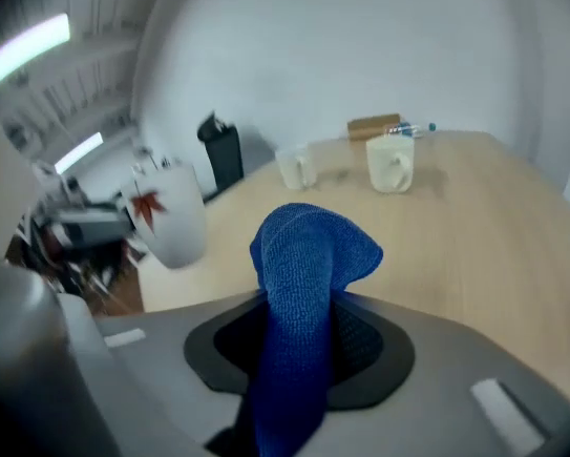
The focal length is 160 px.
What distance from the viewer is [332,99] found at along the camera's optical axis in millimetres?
619

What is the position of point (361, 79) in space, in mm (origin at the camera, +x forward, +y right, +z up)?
(478, 327, 663)

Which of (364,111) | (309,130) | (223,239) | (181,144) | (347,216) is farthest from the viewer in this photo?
(181,144)

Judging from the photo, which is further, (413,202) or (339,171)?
(339,171)

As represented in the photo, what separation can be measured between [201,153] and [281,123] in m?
1.28

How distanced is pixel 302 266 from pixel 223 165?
120.6 centimetres

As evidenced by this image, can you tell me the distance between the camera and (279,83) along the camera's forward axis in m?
0.70

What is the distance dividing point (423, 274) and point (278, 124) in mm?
1065

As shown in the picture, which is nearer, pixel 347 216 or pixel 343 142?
pixel 347 216

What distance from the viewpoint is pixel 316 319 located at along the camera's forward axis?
7.8 centimetres

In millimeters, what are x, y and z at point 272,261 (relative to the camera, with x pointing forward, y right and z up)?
(98, -8, -20)

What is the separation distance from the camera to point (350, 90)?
54.6 centimetres

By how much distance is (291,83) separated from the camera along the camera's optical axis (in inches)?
26.20

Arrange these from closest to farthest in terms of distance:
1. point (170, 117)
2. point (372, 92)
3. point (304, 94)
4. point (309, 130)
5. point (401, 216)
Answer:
point (401, 216) → point (372, 92) → point (304, 94) → point (309, 130) → point (170, 117)

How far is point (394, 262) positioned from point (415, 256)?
0.03 m

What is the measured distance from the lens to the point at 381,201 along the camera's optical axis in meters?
0.25

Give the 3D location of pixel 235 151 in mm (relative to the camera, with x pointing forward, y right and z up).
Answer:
(936, -325, 484)

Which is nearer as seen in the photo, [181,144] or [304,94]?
[304,94]

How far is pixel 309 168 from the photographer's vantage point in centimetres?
35.9

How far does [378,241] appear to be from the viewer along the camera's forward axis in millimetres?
192

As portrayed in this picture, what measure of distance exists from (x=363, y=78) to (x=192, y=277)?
36.88 inches

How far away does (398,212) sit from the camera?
0.21 metres

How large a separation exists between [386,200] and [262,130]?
1044 millimetres
